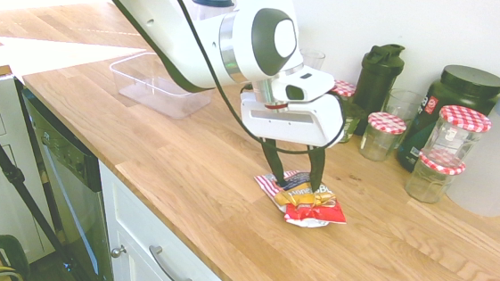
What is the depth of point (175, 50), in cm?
47.3
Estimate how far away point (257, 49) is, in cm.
42.6
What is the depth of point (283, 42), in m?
0.452
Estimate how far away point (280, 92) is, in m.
0.530
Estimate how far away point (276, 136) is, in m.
0.609
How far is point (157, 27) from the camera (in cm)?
43.5
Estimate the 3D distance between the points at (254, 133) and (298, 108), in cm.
13.8
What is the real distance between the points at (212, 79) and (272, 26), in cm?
10.7
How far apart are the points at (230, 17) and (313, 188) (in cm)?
31.9
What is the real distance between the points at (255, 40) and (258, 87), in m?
0.132
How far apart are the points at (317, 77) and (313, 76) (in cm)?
0.7
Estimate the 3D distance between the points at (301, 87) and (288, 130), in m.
0.093
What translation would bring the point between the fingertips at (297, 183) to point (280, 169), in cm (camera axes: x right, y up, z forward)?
-2.7, 2.5, 2.4
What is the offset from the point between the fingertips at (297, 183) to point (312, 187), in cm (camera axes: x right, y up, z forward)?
1.6, -0.6, -4.3
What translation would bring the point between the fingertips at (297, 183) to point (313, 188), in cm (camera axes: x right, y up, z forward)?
1.8, -0.7, -4.4
